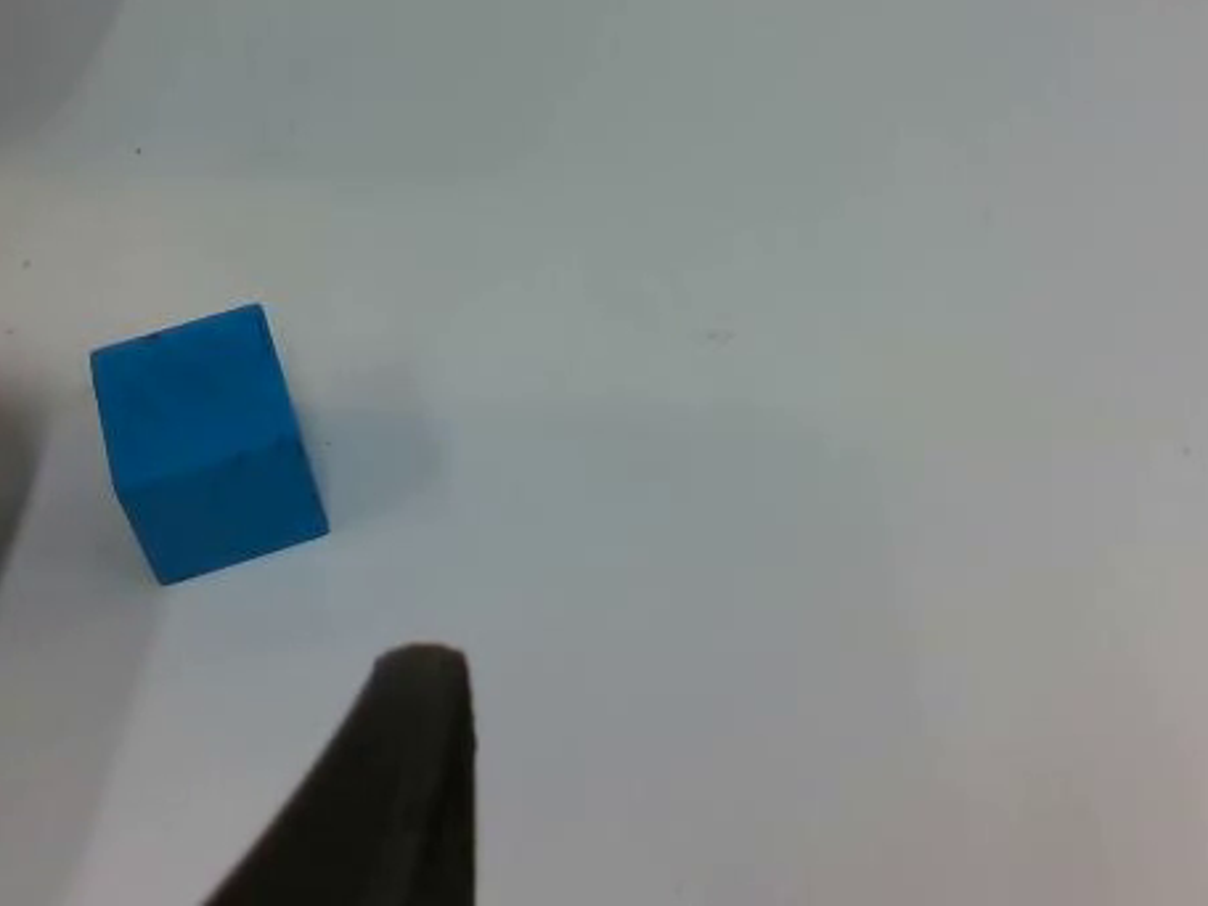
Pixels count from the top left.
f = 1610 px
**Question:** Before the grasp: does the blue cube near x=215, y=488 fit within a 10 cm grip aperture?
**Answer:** Yes

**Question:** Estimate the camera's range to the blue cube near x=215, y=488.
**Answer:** That's 421 mm.

